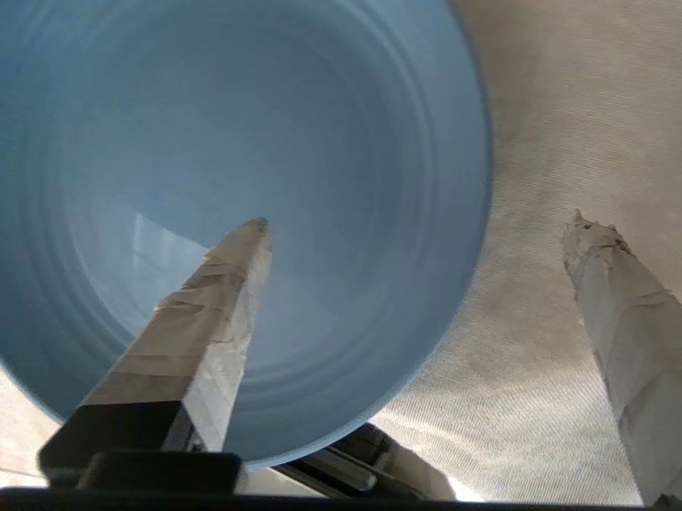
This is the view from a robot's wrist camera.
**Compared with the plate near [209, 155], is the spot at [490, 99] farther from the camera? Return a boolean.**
false

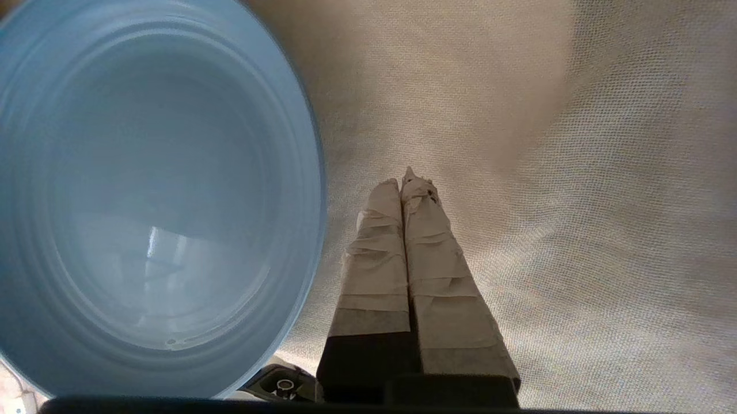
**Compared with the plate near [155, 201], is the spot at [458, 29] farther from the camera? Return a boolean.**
false

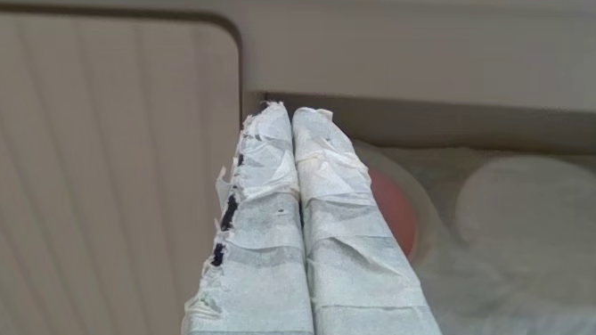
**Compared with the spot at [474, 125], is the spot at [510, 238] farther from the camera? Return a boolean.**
false

